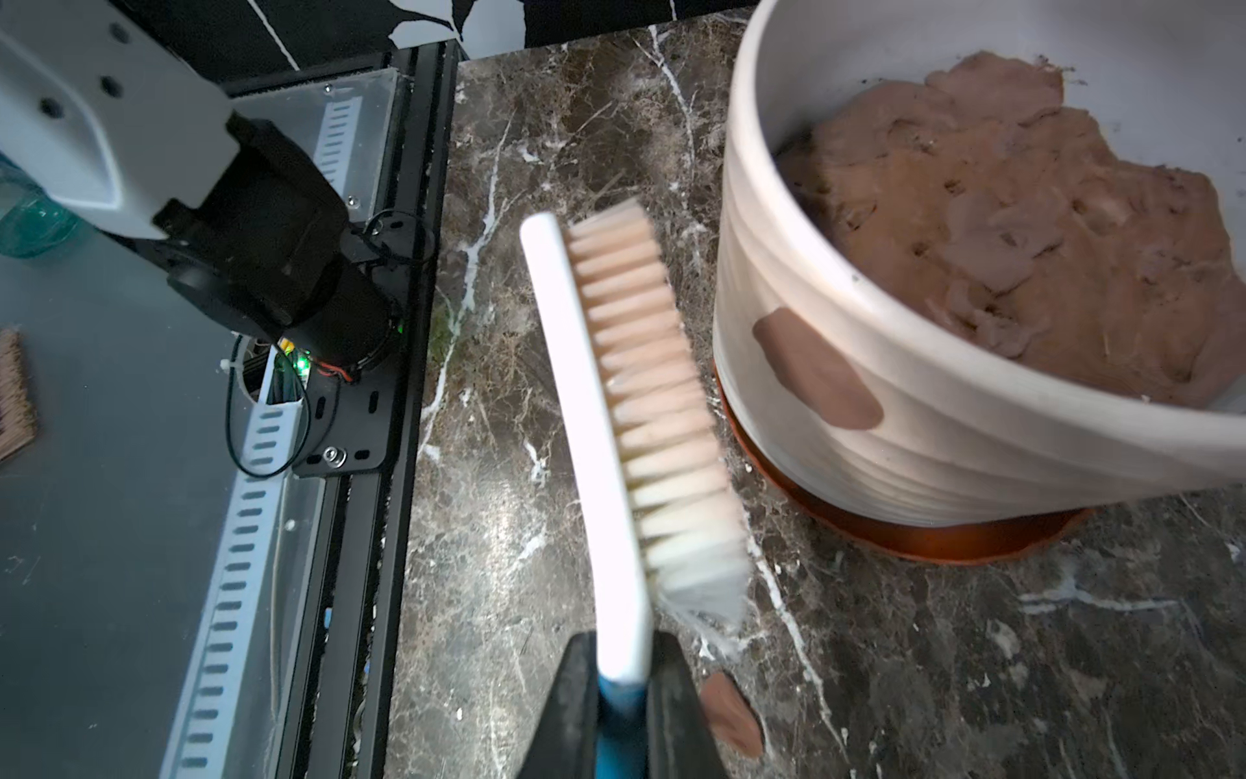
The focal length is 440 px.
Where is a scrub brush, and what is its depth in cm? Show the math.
Pixel: (620, 458)
Endpoints: (579, 496), (727, 475)
Span in the image = √((727 - 579)² + (496 - 475)²) = 149 px
Real span ≈ 3.0 cm
Depth = focal length × real span / span in the image = 440 × 3.0 / 149 = 8.9 cm
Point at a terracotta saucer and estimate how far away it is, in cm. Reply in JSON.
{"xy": [967, 544], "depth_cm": 21.6}
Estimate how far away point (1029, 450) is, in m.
0.10
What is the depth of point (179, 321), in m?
0.36
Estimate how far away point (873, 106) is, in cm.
20.0
